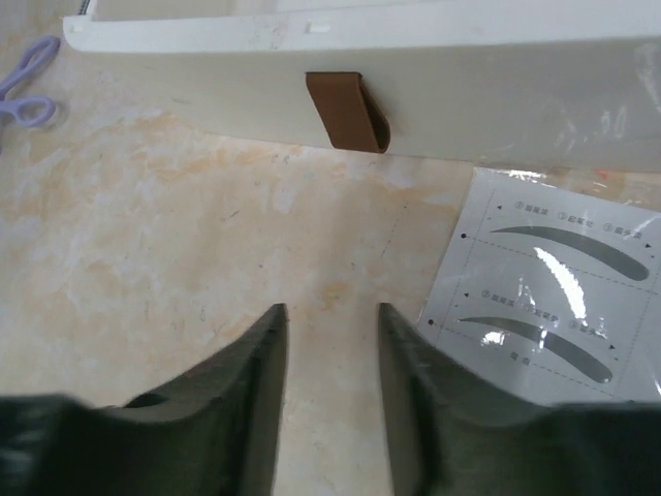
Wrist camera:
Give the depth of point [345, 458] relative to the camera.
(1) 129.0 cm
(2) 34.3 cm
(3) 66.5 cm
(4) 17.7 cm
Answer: (4) 17.7 cm
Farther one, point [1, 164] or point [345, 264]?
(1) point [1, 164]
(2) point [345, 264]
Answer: (1) point [1, 164]
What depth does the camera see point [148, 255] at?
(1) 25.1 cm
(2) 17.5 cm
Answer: (1) 25.1 cm
